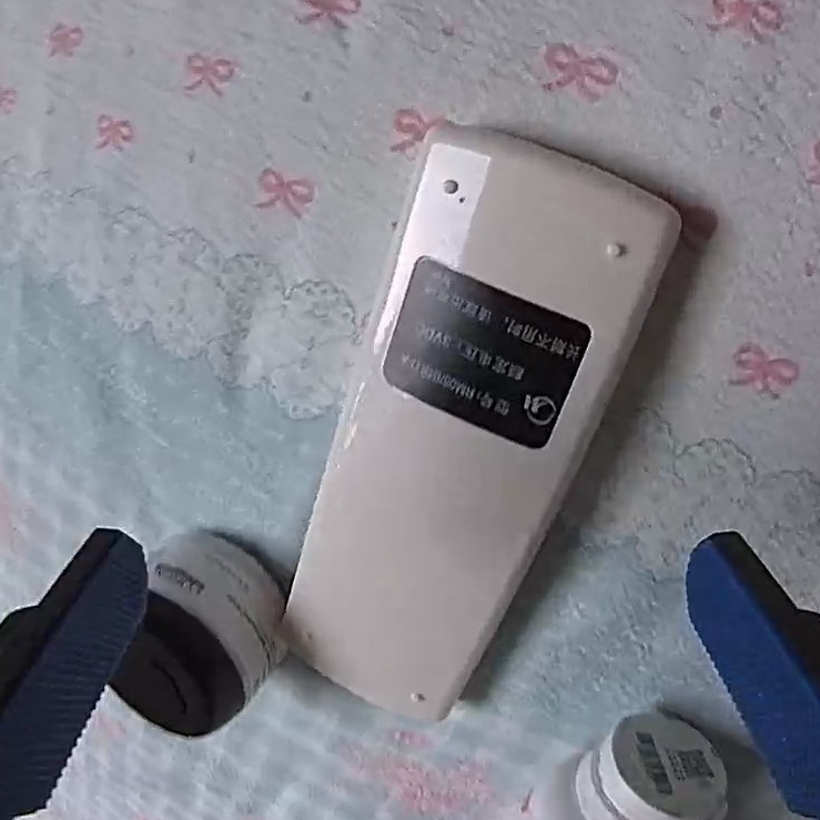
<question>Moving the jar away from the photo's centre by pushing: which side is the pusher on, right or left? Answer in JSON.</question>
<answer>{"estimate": "right"}</answer>
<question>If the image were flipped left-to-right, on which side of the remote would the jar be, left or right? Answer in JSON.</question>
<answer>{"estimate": "right"}</answer>
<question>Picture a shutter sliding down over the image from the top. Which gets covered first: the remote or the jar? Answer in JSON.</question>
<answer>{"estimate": "the remote"}</answer>
